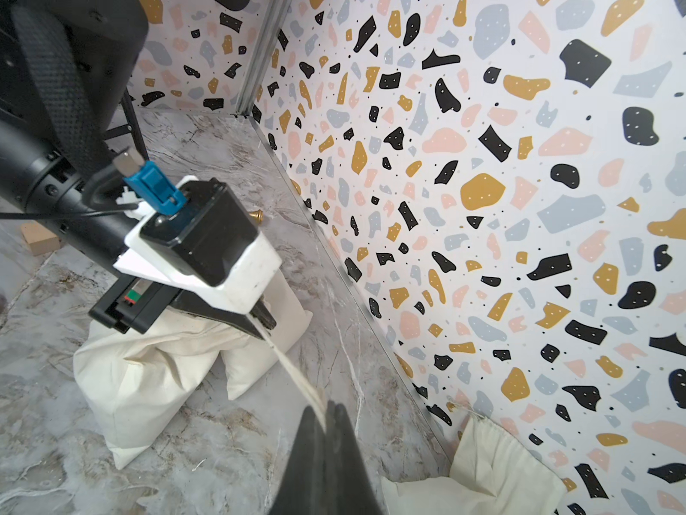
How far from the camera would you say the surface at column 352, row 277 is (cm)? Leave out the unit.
70.4

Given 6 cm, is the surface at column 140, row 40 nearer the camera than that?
No.

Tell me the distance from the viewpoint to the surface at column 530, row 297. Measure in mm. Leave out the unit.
479

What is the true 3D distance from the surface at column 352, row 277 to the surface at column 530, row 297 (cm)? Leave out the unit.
35.7

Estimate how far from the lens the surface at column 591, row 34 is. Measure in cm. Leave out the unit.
37.2

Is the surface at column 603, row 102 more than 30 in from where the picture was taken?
No.

